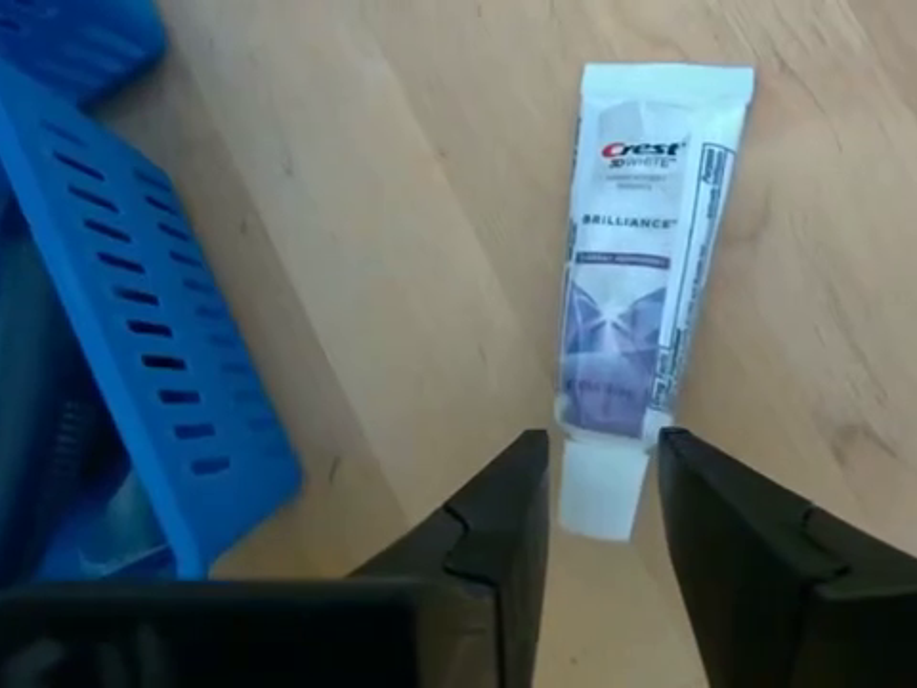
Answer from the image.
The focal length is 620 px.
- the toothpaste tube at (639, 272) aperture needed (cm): 2.8
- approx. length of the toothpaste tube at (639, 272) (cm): 10.2
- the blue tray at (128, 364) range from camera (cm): 10.1
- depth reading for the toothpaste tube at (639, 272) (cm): 12.3
